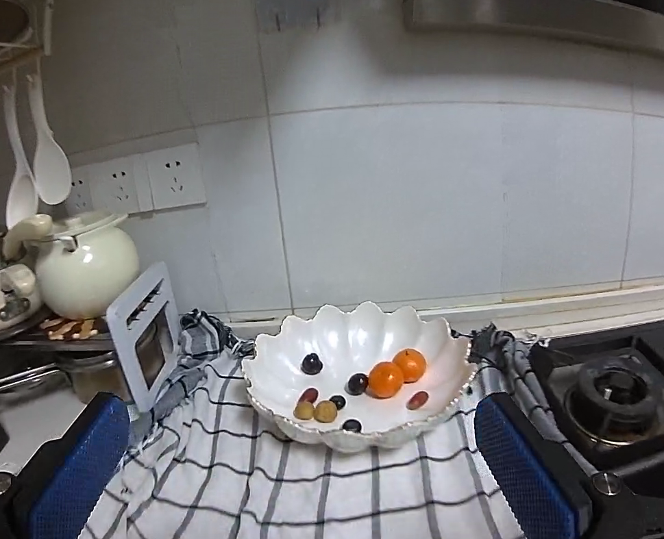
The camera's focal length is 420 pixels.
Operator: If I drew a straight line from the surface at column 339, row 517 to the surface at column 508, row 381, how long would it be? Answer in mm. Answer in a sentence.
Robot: A straight line from the surface at column 339, row 517 to the surface at column 508, row 381 would be 286 millimetres long.
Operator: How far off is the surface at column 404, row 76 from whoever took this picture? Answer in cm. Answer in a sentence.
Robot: Measured from the camera, the surface at column 404, row 76 is 53.3 centimetres away.
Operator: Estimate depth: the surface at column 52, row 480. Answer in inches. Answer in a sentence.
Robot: The estimated depth of the surface at column 52, row 480 from the camera is 2.7 inches.
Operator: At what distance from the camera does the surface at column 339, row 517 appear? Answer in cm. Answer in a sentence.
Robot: The distance between the lens and the surface at column 339, row 517 is 35.3 centimetres.
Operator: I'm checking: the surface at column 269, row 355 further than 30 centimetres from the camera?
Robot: Yes
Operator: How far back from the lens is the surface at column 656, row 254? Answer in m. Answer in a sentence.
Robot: The surface at column 656, row 254 appears at a camera distance of 0.617 metres.
